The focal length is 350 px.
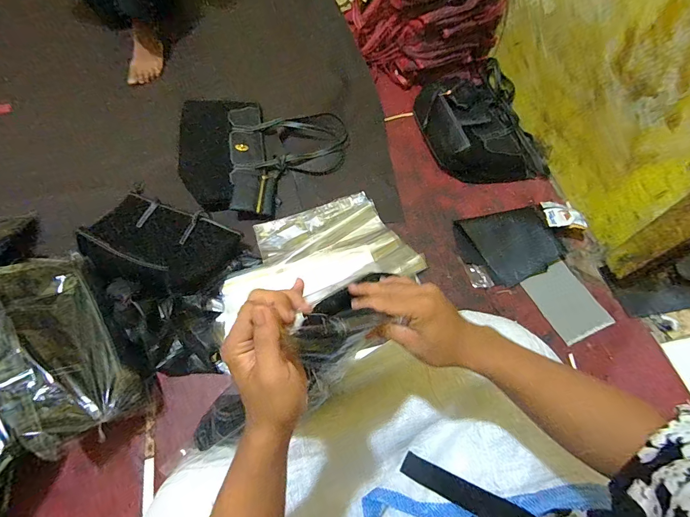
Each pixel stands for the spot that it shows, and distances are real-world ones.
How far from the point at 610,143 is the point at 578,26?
290mm

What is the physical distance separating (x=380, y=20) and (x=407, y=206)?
0.711 m

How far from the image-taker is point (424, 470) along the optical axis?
1.679 ft

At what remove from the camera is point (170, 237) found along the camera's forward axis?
0.833 metres

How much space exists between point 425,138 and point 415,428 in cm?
83.6

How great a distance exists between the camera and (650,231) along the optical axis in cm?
70.2

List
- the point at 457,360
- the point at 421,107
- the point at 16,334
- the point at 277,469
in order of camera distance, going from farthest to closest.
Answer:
1. the point at 421,107
2. the point at 16,334
3. the point at 457,360
4. the point at 277,469

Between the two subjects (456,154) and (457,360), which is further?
(456,154)

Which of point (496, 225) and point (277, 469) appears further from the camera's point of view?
point (496, 225)

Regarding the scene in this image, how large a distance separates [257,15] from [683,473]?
181.4cm

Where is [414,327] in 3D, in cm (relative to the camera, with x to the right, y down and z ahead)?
(7.1, 7.0, 35.6)

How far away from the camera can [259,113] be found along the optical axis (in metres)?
1.158

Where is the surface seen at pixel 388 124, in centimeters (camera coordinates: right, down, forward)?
(13.6, -42.2, 110.5)

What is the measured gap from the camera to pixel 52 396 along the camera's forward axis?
59.2 centimetres

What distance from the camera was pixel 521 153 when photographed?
1024mm

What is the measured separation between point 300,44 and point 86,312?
1.210 m

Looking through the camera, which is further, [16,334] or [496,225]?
[496,225]

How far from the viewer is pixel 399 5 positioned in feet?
3.626

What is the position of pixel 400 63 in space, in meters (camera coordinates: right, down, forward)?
(0.195, -0.679, 1.219)

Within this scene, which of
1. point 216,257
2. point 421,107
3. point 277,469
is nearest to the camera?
point 277,469

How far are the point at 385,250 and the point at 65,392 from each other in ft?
2.273

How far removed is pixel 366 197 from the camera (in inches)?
37.76

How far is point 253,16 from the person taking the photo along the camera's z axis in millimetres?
1477
